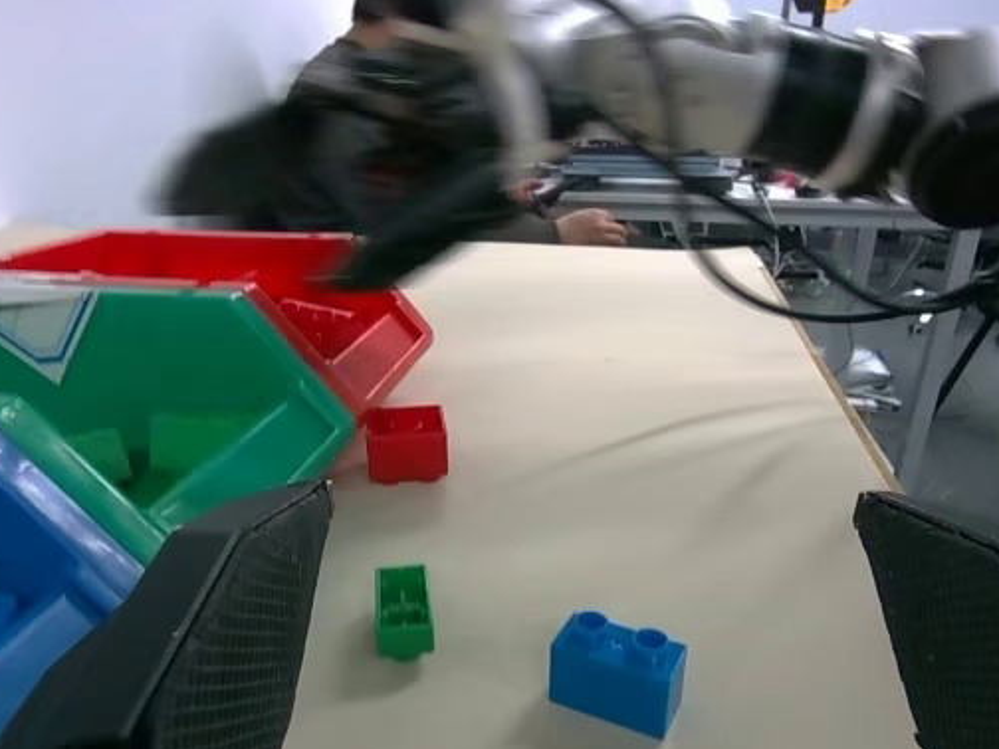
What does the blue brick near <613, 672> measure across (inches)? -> 1.4 inches or so.
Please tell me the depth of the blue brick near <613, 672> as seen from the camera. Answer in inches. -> Maybe 7.9 inches.
